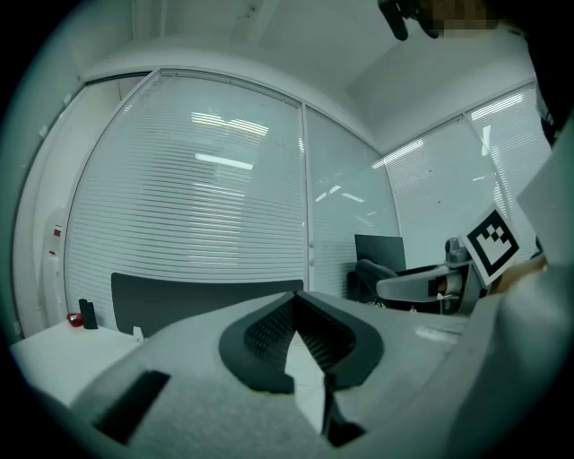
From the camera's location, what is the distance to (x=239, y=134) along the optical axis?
24.25 inches

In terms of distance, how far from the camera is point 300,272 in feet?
2.051

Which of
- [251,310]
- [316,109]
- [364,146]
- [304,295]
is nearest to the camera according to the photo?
[251,310]

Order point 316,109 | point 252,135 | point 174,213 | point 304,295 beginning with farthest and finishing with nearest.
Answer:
point 316,109
point 252,135
point 174,213
point 304,295

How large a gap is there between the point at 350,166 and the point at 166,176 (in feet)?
3.958

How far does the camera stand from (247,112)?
0.663 m

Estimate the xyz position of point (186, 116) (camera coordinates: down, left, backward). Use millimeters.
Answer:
(-575, 537, -492)

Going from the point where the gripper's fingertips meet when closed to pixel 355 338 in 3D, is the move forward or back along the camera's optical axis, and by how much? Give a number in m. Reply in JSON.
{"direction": "back", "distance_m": 0.064}

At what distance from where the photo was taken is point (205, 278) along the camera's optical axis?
1.440 feet

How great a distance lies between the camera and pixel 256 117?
2.259 feet

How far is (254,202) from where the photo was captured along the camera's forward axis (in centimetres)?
58.9

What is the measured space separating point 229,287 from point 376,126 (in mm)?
2346

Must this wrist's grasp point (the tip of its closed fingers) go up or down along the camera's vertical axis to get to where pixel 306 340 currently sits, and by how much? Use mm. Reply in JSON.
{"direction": "down", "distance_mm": 38}

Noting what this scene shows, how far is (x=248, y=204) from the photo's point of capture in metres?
0.575

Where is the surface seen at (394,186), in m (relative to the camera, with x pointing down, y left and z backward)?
(-0.453, -1.223, -1.307)

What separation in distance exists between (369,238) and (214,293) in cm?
78.5

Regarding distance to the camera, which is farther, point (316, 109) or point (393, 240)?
point (316, 109)

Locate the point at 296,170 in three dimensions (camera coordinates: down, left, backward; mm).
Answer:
(-314, -43, -736)

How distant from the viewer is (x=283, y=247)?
2.012ft

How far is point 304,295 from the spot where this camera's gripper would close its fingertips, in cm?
1.3

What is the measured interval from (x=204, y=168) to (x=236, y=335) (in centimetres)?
64.7

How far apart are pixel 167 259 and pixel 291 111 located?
1.182 m

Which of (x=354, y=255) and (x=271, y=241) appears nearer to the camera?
(x=271, y=241)

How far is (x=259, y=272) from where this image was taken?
1.766 feet

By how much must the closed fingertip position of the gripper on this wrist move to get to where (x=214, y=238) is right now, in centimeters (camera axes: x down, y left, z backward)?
(-0.2, 29.5, -37.5)

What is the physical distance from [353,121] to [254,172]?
1492 mm

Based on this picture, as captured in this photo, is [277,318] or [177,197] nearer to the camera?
[277,318]
